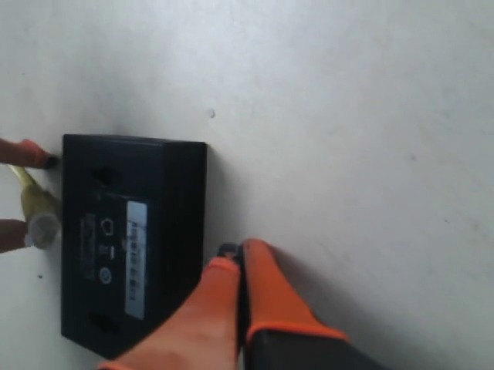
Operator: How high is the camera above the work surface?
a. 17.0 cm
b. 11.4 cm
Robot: b.
